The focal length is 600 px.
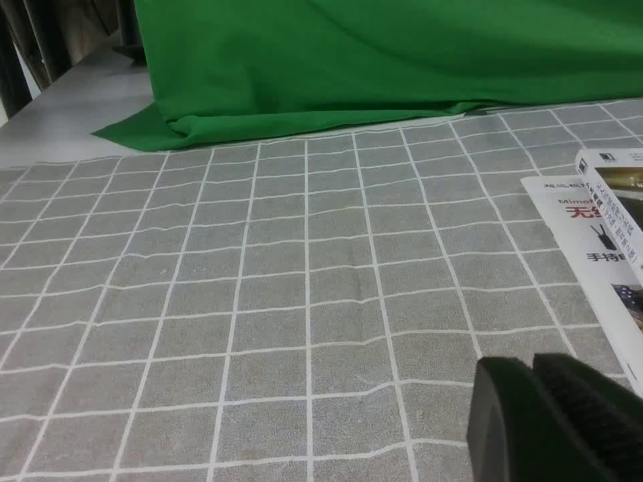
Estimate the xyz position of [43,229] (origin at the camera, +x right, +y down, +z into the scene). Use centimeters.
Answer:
(-23.7, -0.9, 50.7)

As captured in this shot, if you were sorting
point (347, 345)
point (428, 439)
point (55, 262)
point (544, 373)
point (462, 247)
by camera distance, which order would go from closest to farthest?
point (544, 373) → point (428, 439) → point (347, 345) → point (462, 247) → point (55, 262)

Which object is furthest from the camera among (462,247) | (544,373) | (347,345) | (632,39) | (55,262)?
(632,39)

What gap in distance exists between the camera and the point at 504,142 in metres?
0.53

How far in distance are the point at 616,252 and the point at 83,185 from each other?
45.2cm

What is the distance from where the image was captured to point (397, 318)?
0.36m

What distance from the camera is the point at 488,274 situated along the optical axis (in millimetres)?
381

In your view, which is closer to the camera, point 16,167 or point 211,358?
point 211,358

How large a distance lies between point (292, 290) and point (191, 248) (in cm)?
10.1

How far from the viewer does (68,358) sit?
1.193 ft

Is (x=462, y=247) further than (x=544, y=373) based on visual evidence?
Yes

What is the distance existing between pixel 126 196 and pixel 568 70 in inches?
16.80

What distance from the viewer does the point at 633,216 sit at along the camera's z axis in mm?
356

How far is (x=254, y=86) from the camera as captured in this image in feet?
1.98

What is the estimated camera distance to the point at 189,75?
605 millimetres

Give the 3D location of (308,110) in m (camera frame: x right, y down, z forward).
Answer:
(-0.013, -0.131, 0.611)

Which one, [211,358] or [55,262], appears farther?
[55,262]

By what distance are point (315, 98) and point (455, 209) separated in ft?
0.72

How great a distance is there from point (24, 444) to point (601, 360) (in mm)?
300

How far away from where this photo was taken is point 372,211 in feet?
1.51

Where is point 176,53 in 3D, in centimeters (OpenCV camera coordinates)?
(-14.3, -18.4, 59.4)

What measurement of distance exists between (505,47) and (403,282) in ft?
0.98

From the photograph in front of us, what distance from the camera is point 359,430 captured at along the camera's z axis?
0.29 m
